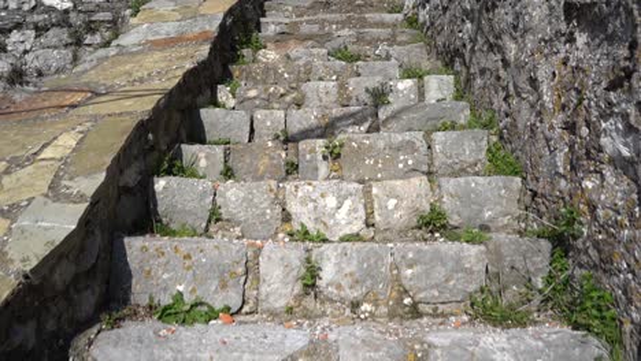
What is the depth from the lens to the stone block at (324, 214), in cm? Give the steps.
Edges: (286, 210), (365, 210)
True size across the view ≈ 34.9 cm
Apparent size = 365 - 286 = 79 px
Focal length ≈ 510 px
Distance from the camera = focal length · true size / apparent size = 510 · 34.9 / 79 = 225.3 cm
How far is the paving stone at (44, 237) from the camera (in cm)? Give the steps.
Edges: (8, 269), (74, 203)
True size across the view ≈ 31.1 cm
Apparent size = √((74 - 8)² + (269 - 203)²) = 93 px
Distance from the camera = focal length · true size / apparent size = 510 · 31.1 / 93 = 170.5 cm
